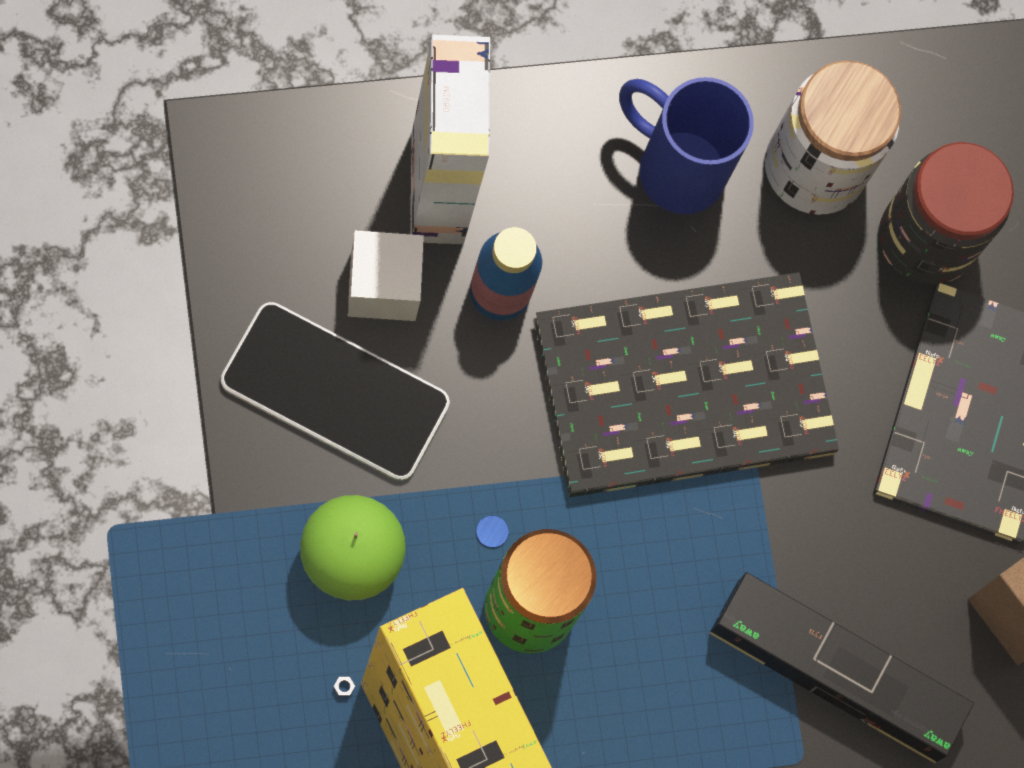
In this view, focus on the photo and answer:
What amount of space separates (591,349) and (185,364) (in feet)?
3.314

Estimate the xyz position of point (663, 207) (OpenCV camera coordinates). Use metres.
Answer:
(0.114, -0.133, 2.155)

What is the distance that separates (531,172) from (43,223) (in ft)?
3.404

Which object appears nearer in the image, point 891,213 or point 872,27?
point 891,213

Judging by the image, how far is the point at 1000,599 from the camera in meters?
2.042

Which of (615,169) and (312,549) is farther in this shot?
(615,169)

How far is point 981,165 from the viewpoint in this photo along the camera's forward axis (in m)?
2.068

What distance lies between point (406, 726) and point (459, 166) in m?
0.386

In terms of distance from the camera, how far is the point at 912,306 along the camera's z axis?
7.078 feet

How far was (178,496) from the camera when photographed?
2.989 m

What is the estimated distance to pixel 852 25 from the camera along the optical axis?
126.67 inches

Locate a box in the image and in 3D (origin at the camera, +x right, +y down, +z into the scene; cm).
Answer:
(450, 138), at (-4.2, -16.8, 194.8)

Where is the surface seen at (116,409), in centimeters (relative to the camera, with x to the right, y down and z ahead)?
(-41.7, 2.7, 300.7)

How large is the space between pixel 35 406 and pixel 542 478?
1.050 metres

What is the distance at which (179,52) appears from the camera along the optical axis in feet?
10.244

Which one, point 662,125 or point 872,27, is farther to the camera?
point 872,27

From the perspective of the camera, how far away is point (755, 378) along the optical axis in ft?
6.925

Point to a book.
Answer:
[962,417]

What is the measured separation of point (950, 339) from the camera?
2141mm
